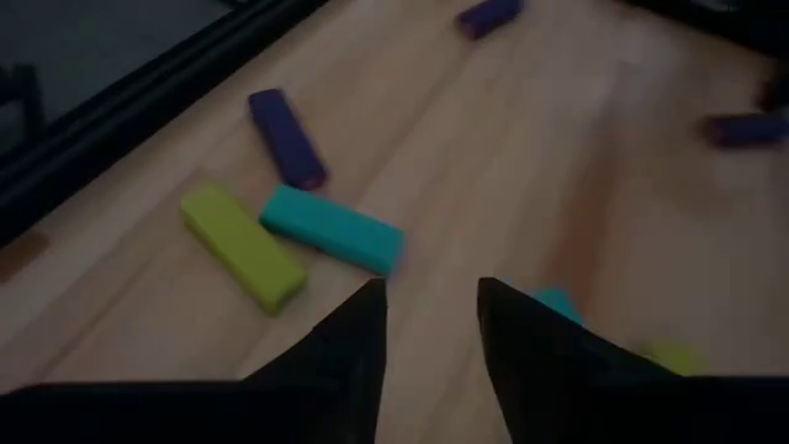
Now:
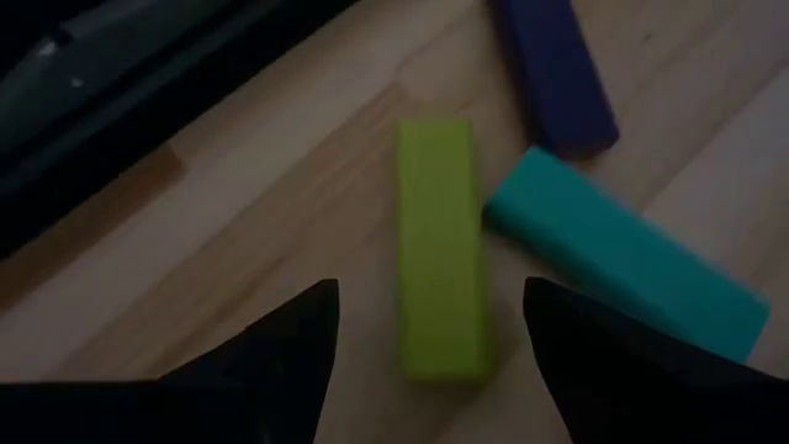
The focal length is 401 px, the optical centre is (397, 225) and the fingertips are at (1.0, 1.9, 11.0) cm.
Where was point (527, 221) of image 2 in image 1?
[284, 223]
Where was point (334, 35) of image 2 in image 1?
[153, 145]
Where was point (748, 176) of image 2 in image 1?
[405, 180]
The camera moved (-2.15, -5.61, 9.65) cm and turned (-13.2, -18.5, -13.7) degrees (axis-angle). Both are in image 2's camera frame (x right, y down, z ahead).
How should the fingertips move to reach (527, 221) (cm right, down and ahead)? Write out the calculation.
Match in image 1: (284, 223)
Lens distortion: small
With the camera's turn undone = (284, 223) rotated by (13.2, 18.5, 13.7) degrees = (429, 119)
Shift in y = 119 - 221 = -102 px
Pixels from centre = 119 - 225 = -106 px
Depth = (focal length * move down - pixels from centre * move ahead) / shift = (401 * (-5.61) - (-106) * 9.65) / (-102) = (-2249.61 - (-1022.9)) / (-102) = -1226.71 / (-102) = 12.0 cm
Right of the camera = (x - centre x) * depth / focal length = (527 - 397) * 12.0 / 401 = 3.9 cm
Down from the camera = (y - centre y) * depth / focal length = (221 - 225) * 12.0 / 401 = -0.1 cm
Offset = (right, down, depth) - fingertips = (3.9, -0.1, 12.0) - (1.0, 1.9, 11.0) = (2.9, -2.0, 1.0) cm
If I closed now, would that point be between the fingertips? no
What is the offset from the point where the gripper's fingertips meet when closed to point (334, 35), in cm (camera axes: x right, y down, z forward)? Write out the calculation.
Match in image 1: (153, 145)
Lens distortion: small
With the camera's turn undone = (153, 145) rotated by (13.2, 18.5, 13.7) degrees = (327, 19)
Shift in y = 19 - 35 = -16 px
Pixels from centre = 19 - 225 = -206 px
Depth = (focal length * move down - pixels from centre * move ahead) / shift = (401 * (-5.61) - (-206) * 9.65) / (-16) = (-2249.61 - (-1987.9)) / (-16) = -261.71 / (-16) = 16.4 cm
Right of the camera = (x - centre x) * depth / focal length = (334 - 397) * 16.4 / 401 = -2.6 cm
Down from the camera = (y - centre y) * depth / focal length = (35 - 225) * 16.4 / 401 = -7.8 cm
Offset = (right, down, depth) - fingertips = (-2.6, -7.8, 16.4) - (1.0, 1.9, 11.0) = (-3.6, -9.7, 5.4) cm
If I closed now, would that point be between the fingertips? no
